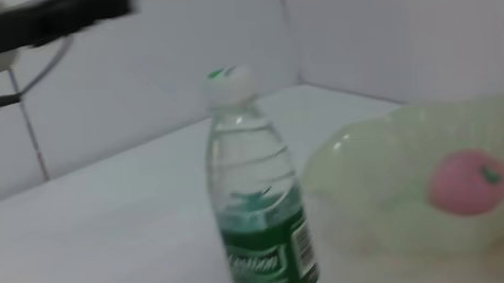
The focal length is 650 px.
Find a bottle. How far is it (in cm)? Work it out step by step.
Position in the image: (255, 192)
Edges: (215, 213), (300, 192)
Apparent span = √((300 − 215)² + (213 − 192)²) = 88 px
True span ≈ 5.6 cm
Distance from the camera = focal length × true span ÷ apparent span = 650 × 5.6 ÷ 88 = 41.4 cm
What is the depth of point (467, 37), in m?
0.660
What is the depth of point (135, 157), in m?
0.883
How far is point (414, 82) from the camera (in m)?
0.758
